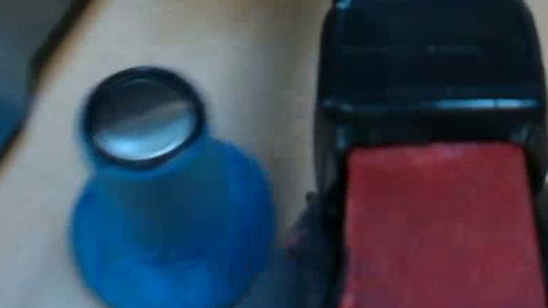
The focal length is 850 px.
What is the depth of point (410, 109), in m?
0.09
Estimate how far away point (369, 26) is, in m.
0.10
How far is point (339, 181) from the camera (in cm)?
9.4
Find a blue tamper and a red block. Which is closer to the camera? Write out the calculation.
Blue tamper: at (171, 228), depth ≈ 18.9 cm
Red block: at (445, 295), depth ≈ 8.2 cm
Compare the depths: 8.2 < 18.9
Closer: red block
